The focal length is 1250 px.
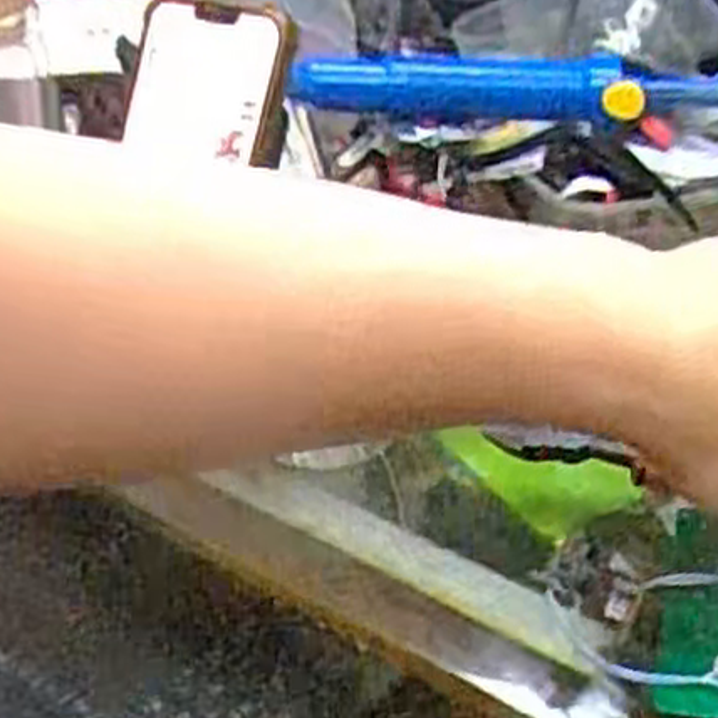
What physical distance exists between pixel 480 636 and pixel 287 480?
125 mm

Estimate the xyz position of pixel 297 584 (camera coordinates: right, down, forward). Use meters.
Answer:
(-0.023, 0.085, 0.467)

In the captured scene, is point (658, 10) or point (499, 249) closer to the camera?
point (499, 249)

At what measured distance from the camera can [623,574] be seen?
409mm

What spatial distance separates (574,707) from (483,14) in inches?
16.73

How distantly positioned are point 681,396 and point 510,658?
134 mm

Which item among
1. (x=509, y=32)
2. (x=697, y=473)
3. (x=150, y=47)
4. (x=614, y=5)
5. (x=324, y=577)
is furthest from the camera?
(x=509, y=32)

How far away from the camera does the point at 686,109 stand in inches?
24.37

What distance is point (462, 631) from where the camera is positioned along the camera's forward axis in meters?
0.43

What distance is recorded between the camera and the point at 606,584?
409mm

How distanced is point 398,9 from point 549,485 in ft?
1.05

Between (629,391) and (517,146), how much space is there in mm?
307

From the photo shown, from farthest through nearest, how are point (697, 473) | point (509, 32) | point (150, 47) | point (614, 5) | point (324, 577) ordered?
point (509, 32) → point (614, 5) → point (150, 47) → point (324, 577) → point (697, 473)

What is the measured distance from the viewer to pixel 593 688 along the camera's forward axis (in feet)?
1.31

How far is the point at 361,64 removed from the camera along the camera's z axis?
63.0cm

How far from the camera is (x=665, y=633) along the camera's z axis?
398 mm

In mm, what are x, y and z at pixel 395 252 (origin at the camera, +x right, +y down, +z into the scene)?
(10, -30, 359)

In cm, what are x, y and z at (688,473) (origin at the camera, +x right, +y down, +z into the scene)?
(9.4, 3.2, 34.9)

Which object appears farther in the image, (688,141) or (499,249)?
(688,141)

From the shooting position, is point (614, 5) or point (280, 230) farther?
point (614, 5)

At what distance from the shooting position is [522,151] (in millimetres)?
618

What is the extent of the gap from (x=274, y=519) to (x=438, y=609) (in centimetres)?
8.5

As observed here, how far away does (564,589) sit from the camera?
41.1cm
